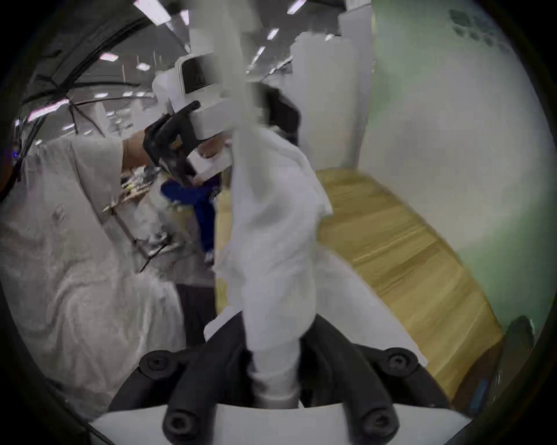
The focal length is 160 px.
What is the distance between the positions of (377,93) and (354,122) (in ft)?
0.68

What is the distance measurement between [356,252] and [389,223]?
0.639ft

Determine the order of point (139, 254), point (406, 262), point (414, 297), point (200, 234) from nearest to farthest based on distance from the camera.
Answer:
1. point (414, 297)
2. point (406, 262)
3. point (200, 234)
4. point (139, 254)

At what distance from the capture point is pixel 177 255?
1.53 m

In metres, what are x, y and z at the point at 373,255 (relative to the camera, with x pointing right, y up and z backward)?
(0.258, -0.089, -0.398)

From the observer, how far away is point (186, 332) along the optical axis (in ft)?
1.06

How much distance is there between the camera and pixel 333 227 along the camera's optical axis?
49.5 cm

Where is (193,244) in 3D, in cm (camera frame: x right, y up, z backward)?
(-91.9, -23.7, -162.0)

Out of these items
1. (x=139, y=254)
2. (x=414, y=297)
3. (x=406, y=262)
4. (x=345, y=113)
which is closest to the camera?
(x=414, y=297)

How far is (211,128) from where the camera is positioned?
139 millimetres

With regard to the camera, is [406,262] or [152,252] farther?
[152,252]

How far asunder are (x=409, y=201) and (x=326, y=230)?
1.278ft

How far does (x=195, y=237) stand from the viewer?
1608mm

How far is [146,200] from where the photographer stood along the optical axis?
4.201ft

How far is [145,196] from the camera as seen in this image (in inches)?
49.30

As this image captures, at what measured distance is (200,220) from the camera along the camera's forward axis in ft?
4.00

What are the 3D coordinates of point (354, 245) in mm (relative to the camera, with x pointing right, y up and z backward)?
(213, -64, -432)

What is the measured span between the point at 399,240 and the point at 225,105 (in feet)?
1.78

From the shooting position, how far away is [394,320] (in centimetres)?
25.9

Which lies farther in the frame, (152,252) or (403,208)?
(152,252)

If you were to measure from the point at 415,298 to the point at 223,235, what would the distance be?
0.58 metres

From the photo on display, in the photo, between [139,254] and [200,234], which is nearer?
[200,234]

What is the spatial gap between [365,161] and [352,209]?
349 millimetres
